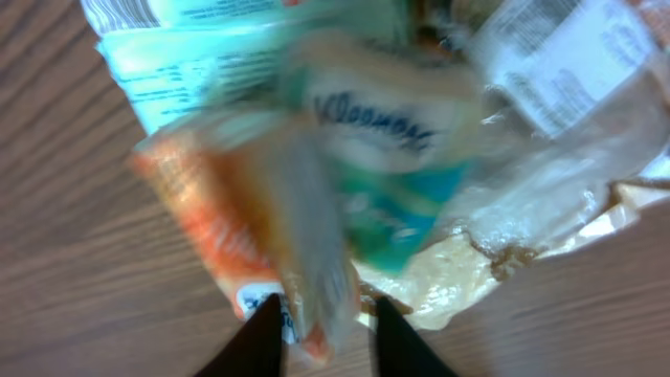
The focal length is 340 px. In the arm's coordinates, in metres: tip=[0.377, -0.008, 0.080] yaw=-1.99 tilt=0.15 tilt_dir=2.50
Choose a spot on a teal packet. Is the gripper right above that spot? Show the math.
Teal packet: at (392, 101)
Where the gripper would land: (339, 163)
Error right in the picture ≈ 0.016 m
Error up in the picture ≈ 0.049 m
Picture right, in the arm's axes = (cos(yaw), sin(yaw)) = (cos(-1.99), sin(-1.99)) = (-0.407, -0.913)
Picture up, in the arm's axes = (-sin(yaw), cos(yaw)) = (0.913, -0.407)
Move = error right × picture right + error up × picture up = 0.016 × (-0.407, -0.913) + 0.049 × (0.913, -0.407) = (0.038, -0.035) m
New position = tip + move = (0.377, -0.008) + (0.038, -0.035) = (0.415, -0.043) m
Length of the move = √(0.038² + (-0.035)²) = 0.052 m
Lined up (within 0.02 m)? 0.052 ≥ 0.02, so no
